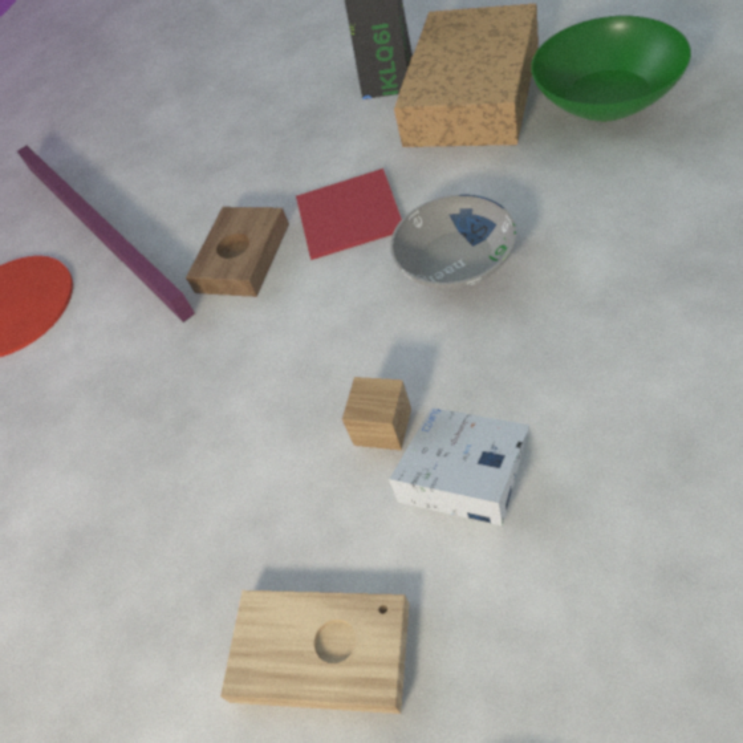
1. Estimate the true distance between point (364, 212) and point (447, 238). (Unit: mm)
Around 73 millimeters.
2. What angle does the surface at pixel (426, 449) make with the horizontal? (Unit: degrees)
Around 23 degrees.
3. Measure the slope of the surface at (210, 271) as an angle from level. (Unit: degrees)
Around 1 degree.
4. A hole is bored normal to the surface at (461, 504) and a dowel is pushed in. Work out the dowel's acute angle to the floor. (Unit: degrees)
Around 0 degrees.
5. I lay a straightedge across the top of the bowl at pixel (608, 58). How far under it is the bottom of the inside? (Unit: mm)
Around 30 millimeters.
